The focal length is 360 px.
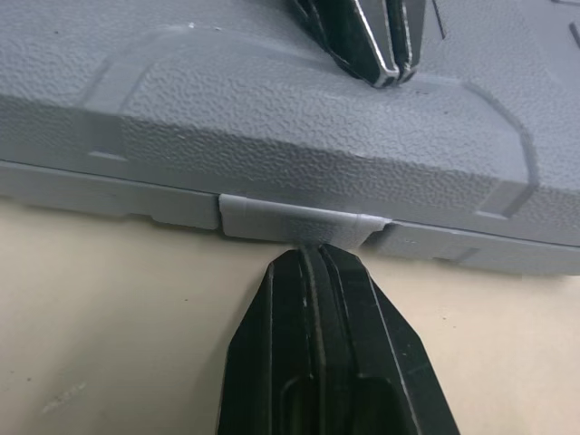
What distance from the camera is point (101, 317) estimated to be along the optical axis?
3.50 inches

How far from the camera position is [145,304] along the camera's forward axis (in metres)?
0.091

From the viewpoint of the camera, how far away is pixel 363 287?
69 millimetres

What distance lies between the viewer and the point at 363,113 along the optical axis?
0.071 m

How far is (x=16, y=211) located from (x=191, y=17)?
0.234ft

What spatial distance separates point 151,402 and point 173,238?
41 millimetres

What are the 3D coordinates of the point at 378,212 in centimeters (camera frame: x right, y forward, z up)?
(2.0, 8.2, 0.1)

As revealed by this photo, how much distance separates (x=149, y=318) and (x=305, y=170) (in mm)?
55

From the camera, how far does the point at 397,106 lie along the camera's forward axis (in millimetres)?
73

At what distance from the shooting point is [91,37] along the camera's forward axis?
0.075 m

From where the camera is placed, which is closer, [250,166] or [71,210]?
[250,166]

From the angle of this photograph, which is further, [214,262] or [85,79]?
[214,262]

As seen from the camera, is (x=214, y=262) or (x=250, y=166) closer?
(x=250, y=166)

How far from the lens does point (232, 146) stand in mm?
67

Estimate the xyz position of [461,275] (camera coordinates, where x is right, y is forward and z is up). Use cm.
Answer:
(5.2, 10.8, -1.7)

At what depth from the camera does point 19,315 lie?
8.7cm

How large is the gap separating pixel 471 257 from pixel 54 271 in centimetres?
11.2

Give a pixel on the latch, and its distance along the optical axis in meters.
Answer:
(300,218), 0.080 meters
